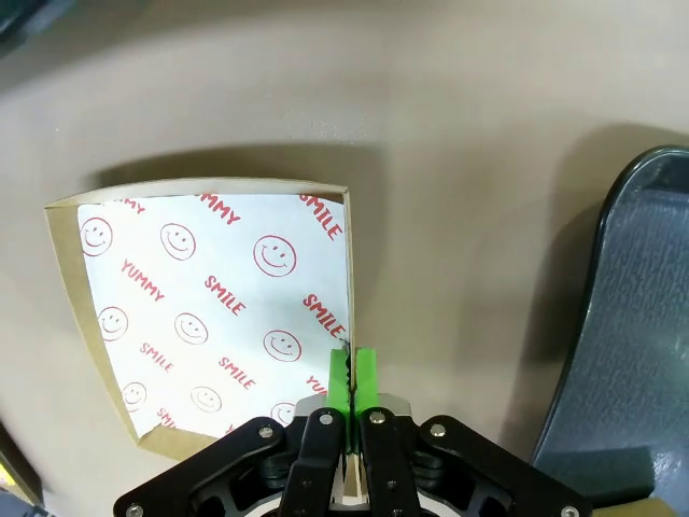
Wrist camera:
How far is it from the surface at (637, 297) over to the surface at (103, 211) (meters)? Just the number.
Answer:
0.227
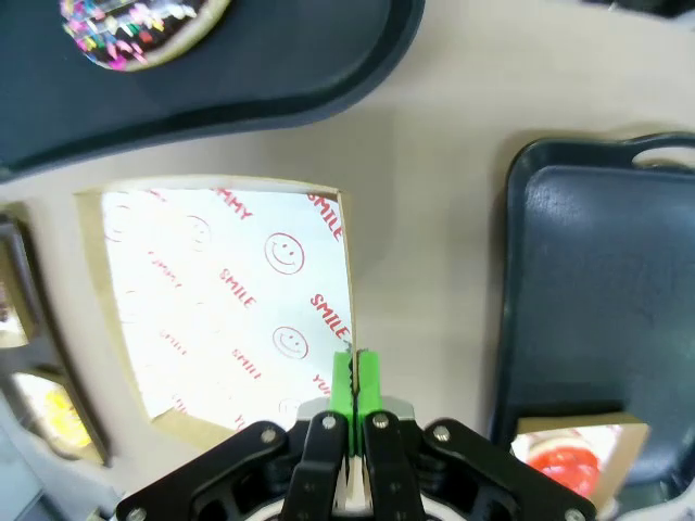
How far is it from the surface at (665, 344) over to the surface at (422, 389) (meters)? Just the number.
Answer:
0.222
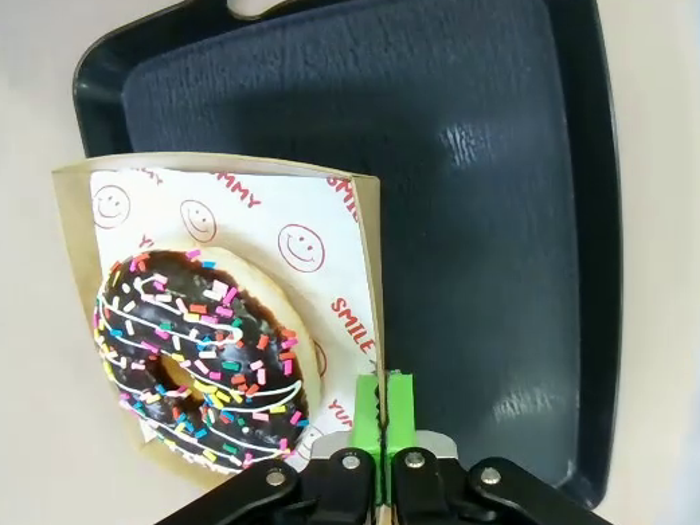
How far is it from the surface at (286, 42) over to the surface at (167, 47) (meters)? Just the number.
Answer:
0.070
